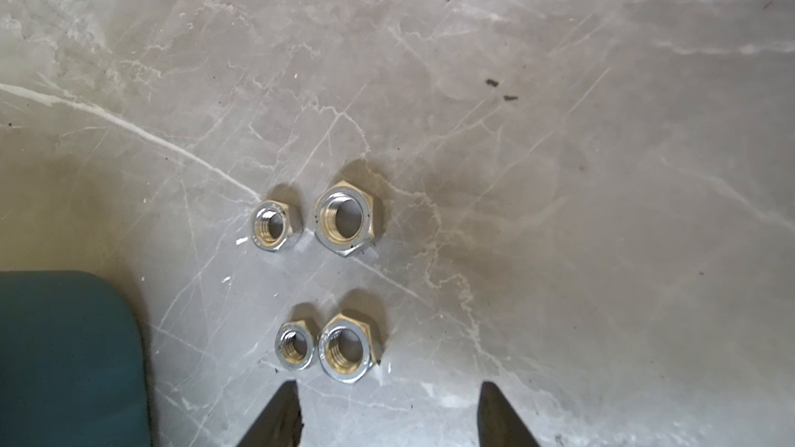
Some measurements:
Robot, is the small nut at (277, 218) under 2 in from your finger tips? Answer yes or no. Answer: No
